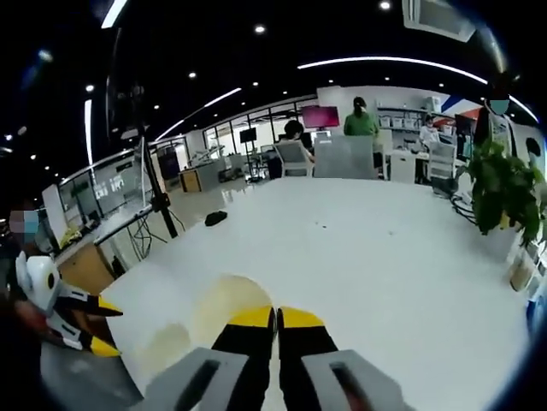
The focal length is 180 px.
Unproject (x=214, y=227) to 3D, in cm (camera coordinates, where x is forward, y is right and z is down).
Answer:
(64.7, -22.3, 2.9)

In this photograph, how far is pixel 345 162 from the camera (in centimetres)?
117.0

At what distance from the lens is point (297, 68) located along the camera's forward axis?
113.91 inches

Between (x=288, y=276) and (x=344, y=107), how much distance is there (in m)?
4.685

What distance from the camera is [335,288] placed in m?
0.308

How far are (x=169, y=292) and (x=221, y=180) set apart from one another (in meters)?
4.832

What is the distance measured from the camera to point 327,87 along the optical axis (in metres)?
3.604

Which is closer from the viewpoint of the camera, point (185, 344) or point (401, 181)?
point (185, 344)

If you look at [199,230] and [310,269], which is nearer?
[310,269]

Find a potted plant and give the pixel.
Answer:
[502, 190]

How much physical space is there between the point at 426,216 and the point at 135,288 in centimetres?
93.7

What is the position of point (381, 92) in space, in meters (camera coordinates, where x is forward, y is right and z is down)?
(3.049, 2.650, -3.165)

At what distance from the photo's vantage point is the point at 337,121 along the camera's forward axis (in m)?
2.452

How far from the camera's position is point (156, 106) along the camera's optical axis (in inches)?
121.78

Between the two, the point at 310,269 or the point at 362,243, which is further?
the point at 362,243

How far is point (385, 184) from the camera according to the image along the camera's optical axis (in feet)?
2.567

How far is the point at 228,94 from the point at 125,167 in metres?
3.752

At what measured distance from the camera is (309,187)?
2.967 feet
